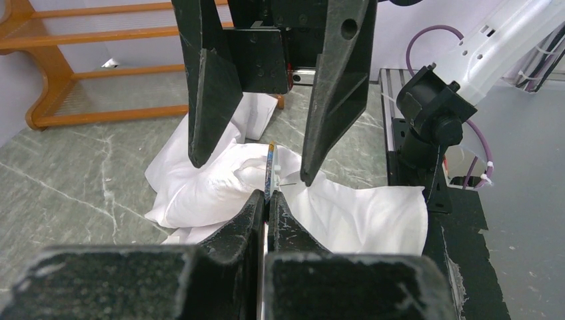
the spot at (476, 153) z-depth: 477mm.
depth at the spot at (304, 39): 190mm.
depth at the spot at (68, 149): 525mm.
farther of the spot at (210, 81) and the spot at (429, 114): The spot at (429, 114).
